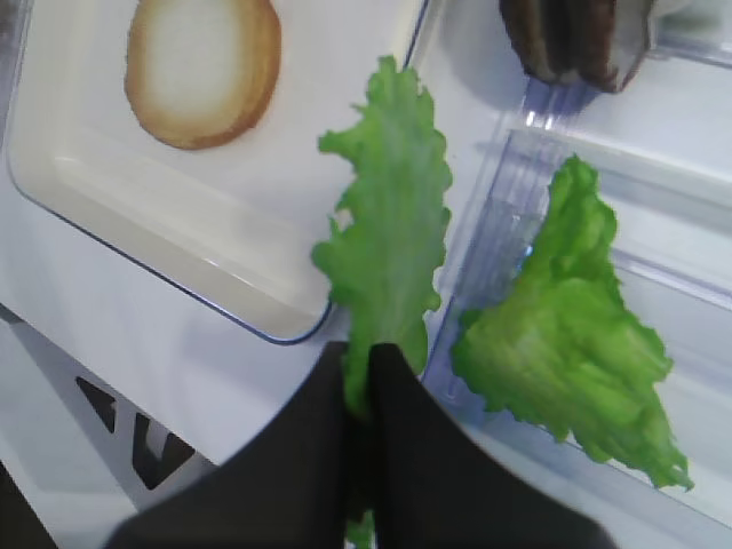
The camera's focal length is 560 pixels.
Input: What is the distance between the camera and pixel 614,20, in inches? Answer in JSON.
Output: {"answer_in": 5.4}
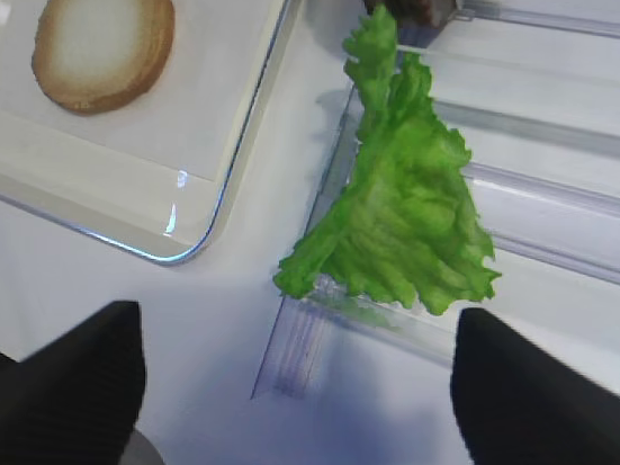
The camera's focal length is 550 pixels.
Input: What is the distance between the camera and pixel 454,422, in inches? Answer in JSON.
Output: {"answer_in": 9.8}
